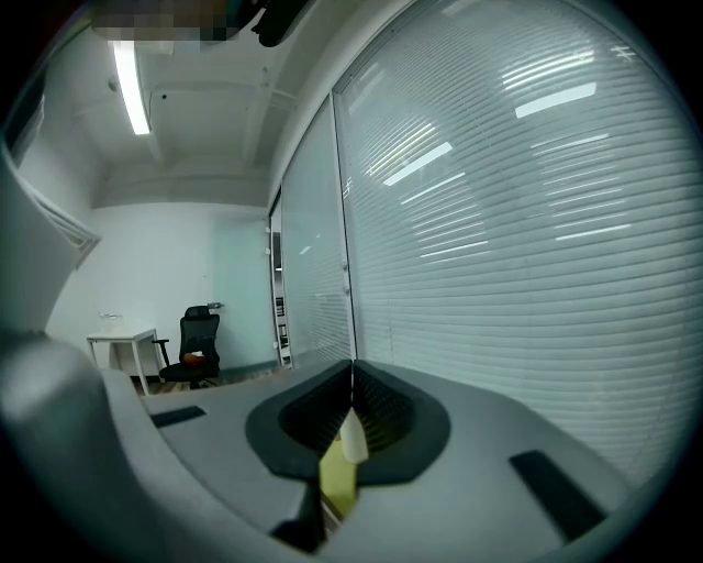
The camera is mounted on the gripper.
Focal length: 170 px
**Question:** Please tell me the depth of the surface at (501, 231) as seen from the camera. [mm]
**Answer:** ~256 millimetres

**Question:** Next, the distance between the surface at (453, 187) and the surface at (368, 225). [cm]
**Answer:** ~29.4 centimetres

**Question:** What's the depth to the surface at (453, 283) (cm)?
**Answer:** ~34.6 centimetres

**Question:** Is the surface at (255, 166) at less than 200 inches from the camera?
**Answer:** yes

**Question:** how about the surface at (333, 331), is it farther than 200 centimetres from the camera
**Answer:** no

